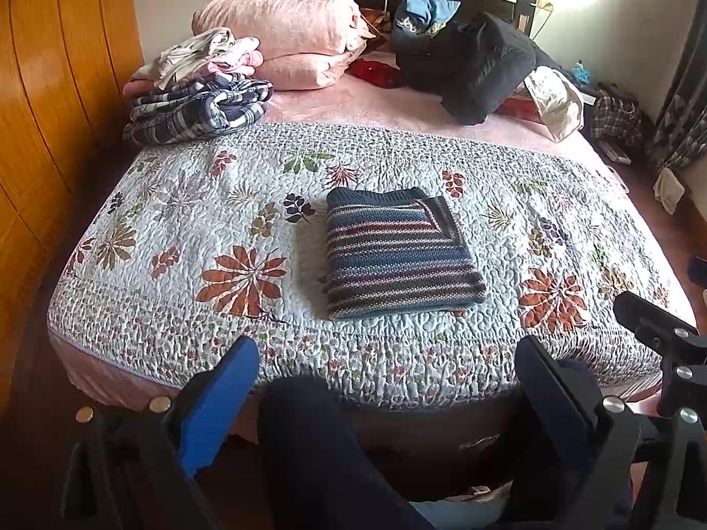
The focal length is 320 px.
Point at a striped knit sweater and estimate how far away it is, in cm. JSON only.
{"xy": [398, 251], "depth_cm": 52.3}
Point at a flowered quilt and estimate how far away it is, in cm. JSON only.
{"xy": [204, 248], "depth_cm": 54.3}
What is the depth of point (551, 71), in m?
0.916
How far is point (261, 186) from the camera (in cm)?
66.7
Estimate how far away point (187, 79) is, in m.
0.670
